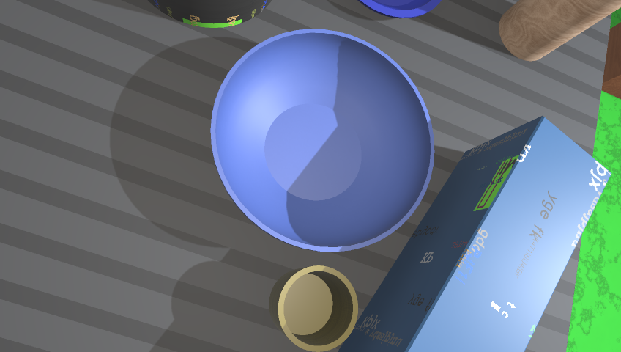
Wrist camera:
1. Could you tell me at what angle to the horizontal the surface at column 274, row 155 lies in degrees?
0
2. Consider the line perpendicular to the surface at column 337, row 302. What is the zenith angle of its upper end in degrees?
88
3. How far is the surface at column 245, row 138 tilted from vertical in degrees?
58
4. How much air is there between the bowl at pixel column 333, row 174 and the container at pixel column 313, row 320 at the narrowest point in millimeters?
6
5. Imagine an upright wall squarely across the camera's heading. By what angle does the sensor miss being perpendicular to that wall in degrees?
18
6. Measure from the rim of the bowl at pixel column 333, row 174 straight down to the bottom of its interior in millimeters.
28
